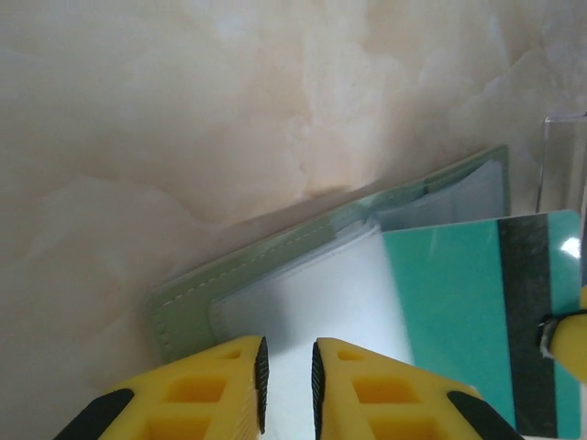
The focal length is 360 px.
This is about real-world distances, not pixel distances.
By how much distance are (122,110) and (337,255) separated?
0.070 meters

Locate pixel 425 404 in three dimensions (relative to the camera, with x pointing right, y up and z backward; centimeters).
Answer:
(2.3, -3.1, -6.0)

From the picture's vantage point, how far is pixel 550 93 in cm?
18.4

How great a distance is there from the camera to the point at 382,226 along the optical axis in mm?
121

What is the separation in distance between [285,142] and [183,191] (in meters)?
0.032

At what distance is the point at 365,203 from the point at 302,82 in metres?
0.044

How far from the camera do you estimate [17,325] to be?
74 millimetres

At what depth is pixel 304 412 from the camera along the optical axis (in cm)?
11.4

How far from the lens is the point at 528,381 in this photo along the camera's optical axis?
115 mm

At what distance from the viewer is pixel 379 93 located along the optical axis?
0.119 m

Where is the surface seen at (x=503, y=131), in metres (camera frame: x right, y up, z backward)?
(0.099, 0.042, -0.165)

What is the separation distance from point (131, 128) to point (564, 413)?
0.498 feet

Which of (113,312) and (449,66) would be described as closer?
(113,312)

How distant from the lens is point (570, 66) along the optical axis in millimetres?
192

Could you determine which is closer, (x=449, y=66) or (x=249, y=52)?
(x=249, y=52)

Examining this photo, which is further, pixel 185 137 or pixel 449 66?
pixel 449 66

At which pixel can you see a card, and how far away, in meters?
[450, 293], 0.115 meters

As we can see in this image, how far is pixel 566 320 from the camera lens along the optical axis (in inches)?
4.16
